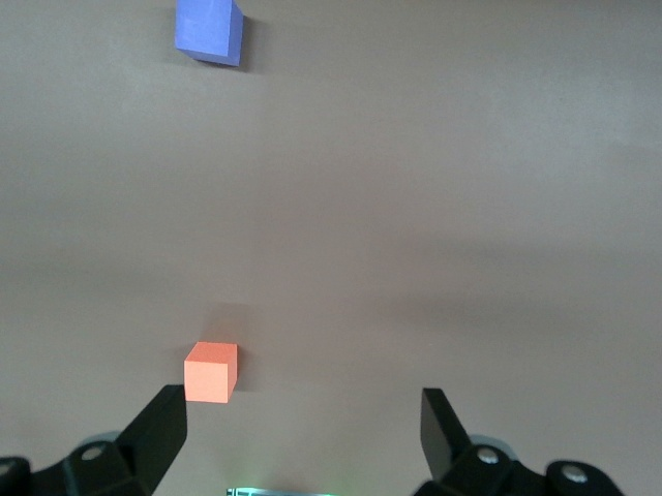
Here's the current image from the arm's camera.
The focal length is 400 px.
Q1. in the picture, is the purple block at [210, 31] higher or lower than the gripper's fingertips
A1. higher

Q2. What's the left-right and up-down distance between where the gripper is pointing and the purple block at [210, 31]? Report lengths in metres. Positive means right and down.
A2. (-0.124, -0.269)

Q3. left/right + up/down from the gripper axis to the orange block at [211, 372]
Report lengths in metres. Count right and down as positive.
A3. (-0.155, 0.155)

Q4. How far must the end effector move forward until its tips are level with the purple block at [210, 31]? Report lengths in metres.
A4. 0.314

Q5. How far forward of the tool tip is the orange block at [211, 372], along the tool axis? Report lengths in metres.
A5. 0.376

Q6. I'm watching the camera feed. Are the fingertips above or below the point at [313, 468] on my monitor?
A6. above

